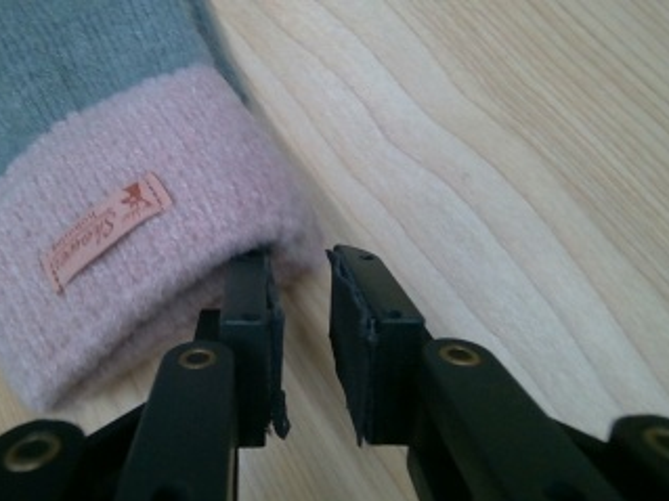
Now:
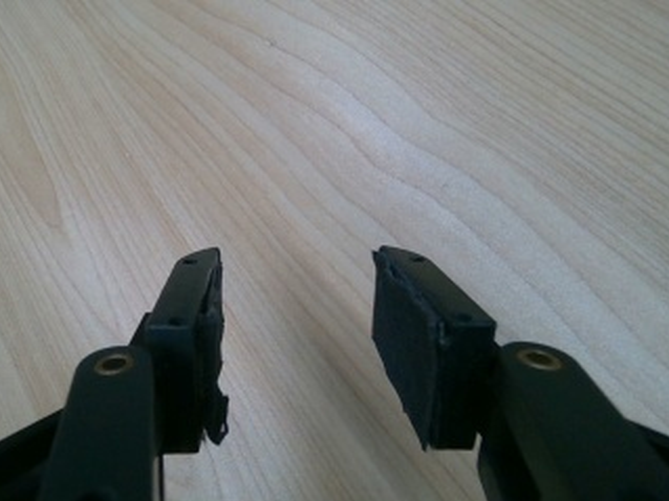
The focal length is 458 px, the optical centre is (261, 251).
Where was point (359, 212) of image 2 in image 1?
[367, 194]
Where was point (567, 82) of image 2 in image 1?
[613, 72]
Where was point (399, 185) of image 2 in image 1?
[415, 167]
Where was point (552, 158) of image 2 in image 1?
[586, 157]
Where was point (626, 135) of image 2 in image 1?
[668, 141]
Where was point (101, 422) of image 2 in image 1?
on the gripper
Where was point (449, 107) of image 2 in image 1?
[481, 84]
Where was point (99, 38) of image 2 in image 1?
out of view
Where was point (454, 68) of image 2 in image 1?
[491, 37]
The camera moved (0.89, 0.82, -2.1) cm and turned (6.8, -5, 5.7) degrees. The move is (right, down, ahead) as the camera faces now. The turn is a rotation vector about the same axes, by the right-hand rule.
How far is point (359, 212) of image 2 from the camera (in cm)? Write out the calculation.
In image 1: (367, 194)
Lens distortion: small
With the camera's turn undone = (367, 194) rotated by (-6.8, 5, -5.7) degrees = (405, 236)
Shift in x = 405 - 359 = 46 px
Pixels from centre = 405 - 261 = 144 px
Depth = (focal length × move right - pixels from centre × move ahead) / shift = (458 × 0.89 - 144 × (-2.1)) / 46 = (407.62 - (-302.4)) / 46 = 710.02 / 46 = 15.4 cm
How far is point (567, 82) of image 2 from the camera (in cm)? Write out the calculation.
In image 1: (613, 72)
Lens distortion: small
With the camera's turn undone = (613, 72) rotated by (-6.8, 5, -5.7) degrees = (645, 85)
Shift in x = 645 - 567 = 78 px
Pixels from centre = 645 - 261 = 384 px
Depth = (focal length × move right - pixels from centre × move ahead) / shift = (458 × 0.89 - 384 × (-2.1)) / 78 = (407.62 - (-806.4)) / 78 = 1214.02 / 78 = 15.6 cm
